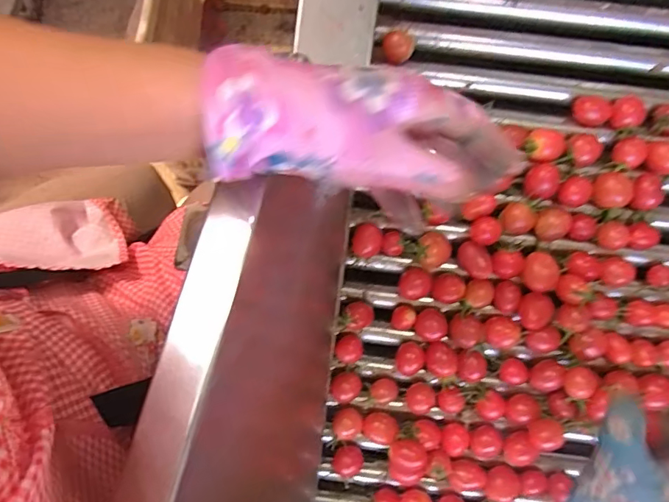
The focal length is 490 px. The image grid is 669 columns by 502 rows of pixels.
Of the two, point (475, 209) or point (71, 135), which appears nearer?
point (71, 135)

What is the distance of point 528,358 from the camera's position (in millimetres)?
423

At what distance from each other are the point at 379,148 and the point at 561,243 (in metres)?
0.26

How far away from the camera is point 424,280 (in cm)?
40.6

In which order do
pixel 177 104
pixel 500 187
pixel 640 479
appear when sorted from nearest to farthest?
1. pixel 177 104
2. pixel 640 479
3. pixel 500 187

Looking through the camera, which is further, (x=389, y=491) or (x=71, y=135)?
(x=389, y=491)

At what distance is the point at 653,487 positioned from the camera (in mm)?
266

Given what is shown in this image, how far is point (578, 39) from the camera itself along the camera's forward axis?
0.41m

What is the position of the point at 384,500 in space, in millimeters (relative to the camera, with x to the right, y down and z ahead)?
(43, 215, 423)

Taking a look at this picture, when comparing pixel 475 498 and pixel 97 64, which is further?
pixel 475 498

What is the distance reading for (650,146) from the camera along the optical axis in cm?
39.6

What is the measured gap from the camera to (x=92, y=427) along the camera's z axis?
1.022ft

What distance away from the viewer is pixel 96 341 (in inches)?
15.64

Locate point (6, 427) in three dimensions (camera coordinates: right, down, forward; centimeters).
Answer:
(-12.4, 6.7, 18.6)

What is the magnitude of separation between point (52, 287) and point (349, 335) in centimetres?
27.1

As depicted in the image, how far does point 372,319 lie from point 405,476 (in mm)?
133

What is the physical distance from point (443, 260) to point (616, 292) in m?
0.15

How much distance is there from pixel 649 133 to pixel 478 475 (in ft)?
1.03

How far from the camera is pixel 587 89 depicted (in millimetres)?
405

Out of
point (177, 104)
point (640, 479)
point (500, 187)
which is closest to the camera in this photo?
point (177, 104)

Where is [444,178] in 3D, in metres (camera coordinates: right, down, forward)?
(0.054, -0.035, 0.240)

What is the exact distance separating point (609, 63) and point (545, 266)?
17.6 centimetres

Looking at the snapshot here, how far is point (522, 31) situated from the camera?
40.6 cm
